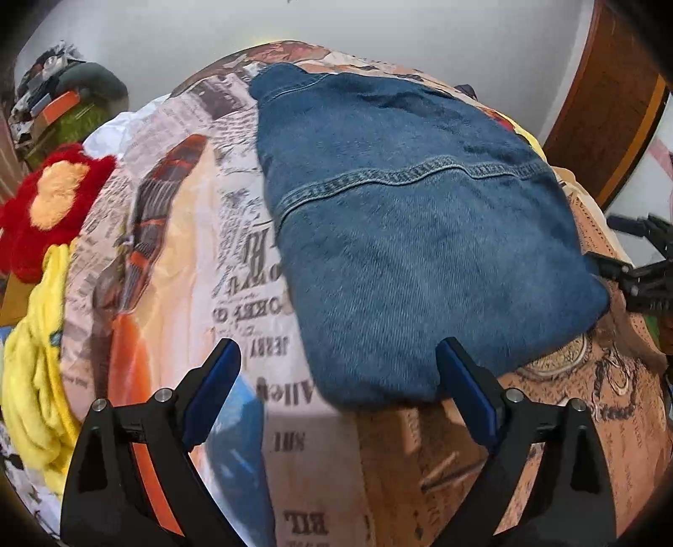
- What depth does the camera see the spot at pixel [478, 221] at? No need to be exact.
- 13 centimetres
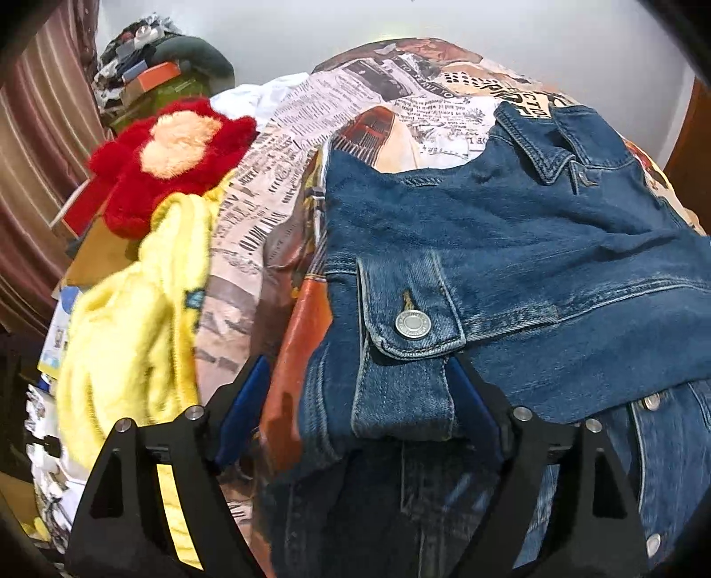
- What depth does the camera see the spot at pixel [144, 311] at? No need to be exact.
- 13 centimetres
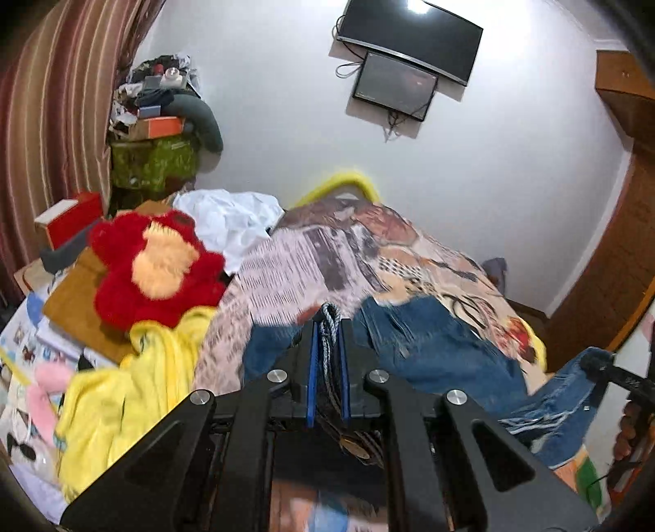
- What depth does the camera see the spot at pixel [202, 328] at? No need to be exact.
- 37 centimetres
